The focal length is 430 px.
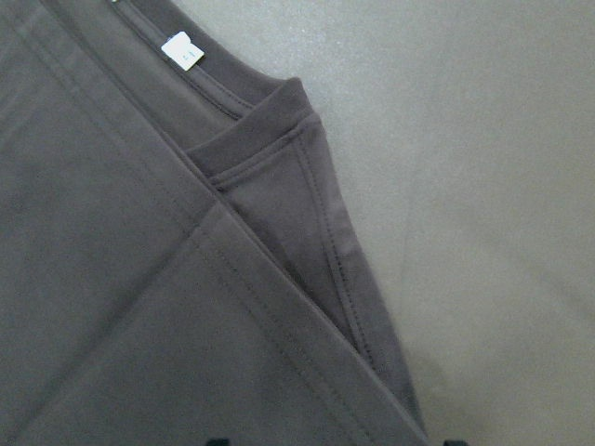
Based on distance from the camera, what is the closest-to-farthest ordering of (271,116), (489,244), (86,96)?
(489,244) < (271,116) < (86,96)

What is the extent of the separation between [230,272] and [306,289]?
0.104 ft

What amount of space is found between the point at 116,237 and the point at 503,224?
0.522 feet

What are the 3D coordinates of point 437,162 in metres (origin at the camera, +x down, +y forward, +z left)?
(-0.024, 0.170, -0.055)

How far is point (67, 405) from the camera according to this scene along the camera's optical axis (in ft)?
0.583

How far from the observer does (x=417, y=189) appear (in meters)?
0.170

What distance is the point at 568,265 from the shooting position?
6.03 inches

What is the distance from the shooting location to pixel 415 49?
182mm

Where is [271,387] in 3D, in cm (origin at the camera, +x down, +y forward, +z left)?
(6.3, 16.3, 1.0)

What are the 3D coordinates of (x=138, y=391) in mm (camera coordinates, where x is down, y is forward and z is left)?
(69, 173, 64)

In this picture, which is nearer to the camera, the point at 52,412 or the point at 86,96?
the point at 52,412

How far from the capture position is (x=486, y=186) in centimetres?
16.5

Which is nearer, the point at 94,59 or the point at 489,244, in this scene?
the point at 489,244

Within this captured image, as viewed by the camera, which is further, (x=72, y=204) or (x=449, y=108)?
(x=72, y=204)

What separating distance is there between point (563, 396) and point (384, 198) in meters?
0.092

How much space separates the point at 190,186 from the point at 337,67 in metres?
0.083

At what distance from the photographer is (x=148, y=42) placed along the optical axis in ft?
0.674

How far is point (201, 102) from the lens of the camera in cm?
19.3

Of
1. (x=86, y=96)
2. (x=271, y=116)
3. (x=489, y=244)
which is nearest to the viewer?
(x=489, y=244)

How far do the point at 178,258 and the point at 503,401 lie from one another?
0.439 ft

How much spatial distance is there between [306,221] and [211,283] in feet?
0.152

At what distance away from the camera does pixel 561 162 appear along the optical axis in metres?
0.161

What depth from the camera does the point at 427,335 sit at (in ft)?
0.518
